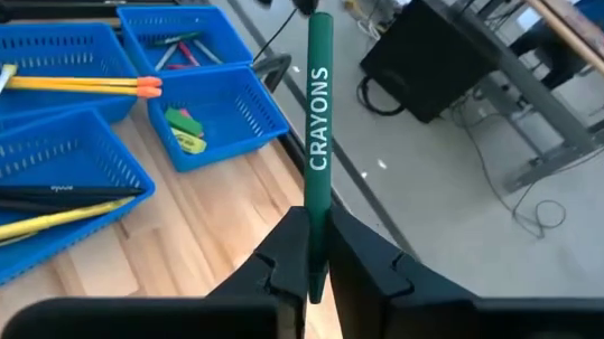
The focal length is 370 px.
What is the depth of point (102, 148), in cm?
36.8
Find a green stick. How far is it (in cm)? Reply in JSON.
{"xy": [317, 166], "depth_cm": 10.5}
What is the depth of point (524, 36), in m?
2.248
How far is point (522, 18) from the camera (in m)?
2.426
